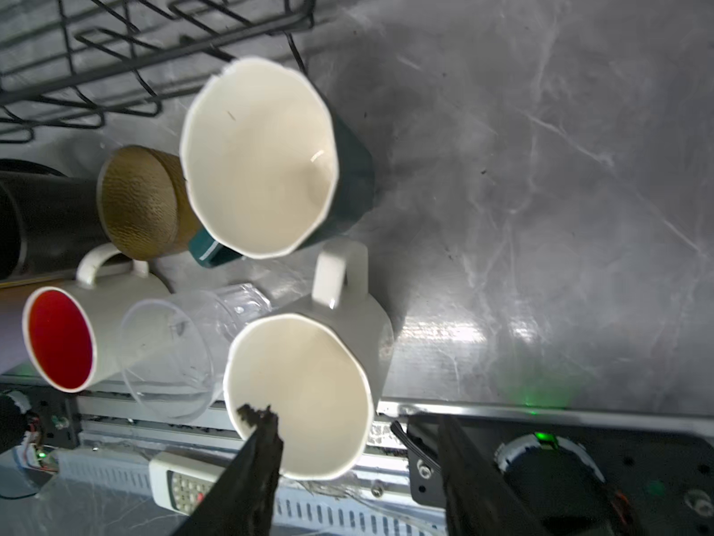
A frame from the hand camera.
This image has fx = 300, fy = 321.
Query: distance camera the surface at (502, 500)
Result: Approx. 68 millimeters.
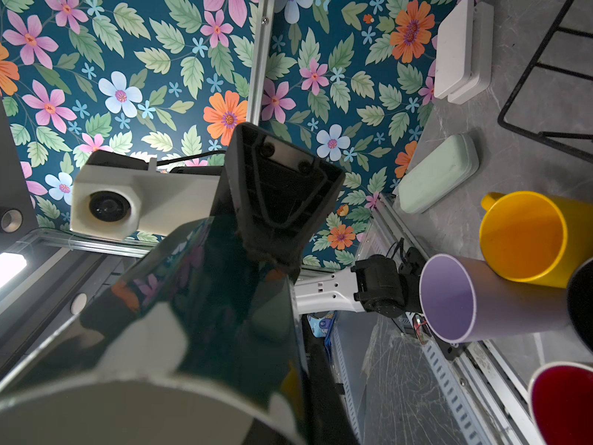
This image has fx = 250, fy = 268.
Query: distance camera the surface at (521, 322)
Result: Approx. 246 millimeters.
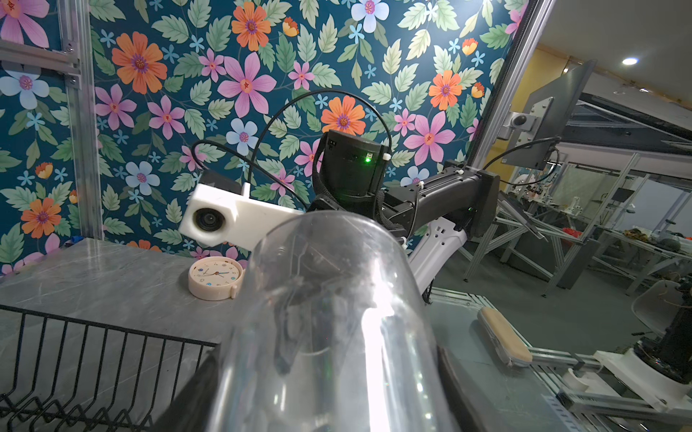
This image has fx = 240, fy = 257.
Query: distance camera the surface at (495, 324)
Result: Approx. 701 millimeters.
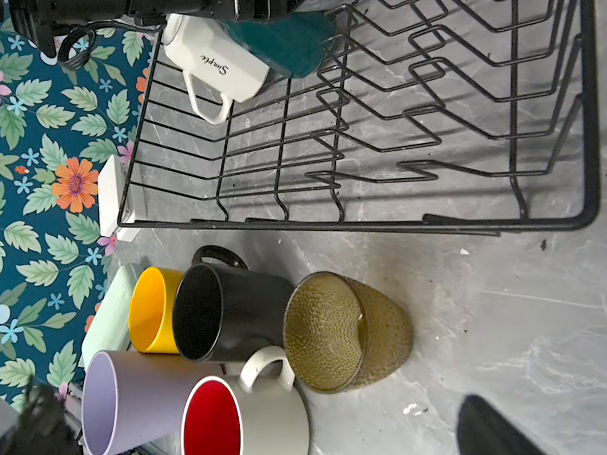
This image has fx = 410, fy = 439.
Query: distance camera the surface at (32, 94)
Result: Approx. 715 millimeters.
